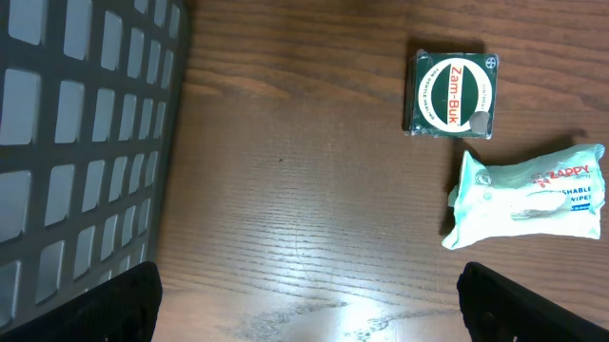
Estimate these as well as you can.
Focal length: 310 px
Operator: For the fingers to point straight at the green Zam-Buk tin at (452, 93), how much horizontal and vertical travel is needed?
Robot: 111 mm to the right / 23 mm up
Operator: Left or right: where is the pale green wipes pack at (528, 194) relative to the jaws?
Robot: right
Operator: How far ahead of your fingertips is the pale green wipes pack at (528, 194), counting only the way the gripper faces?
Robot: approx. 125 mm
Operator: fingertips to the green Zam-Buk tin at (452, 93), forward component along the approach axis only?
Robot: approx. 165 mm
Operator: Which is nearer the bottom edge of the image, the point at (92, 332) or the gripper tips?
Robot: the point at (92, 332)
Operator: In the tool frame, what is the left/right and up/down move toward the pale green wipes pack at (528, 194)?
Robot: 163 mm to the right / 42 mm down
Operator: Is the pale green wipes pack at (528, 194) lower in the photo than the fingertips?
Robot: no
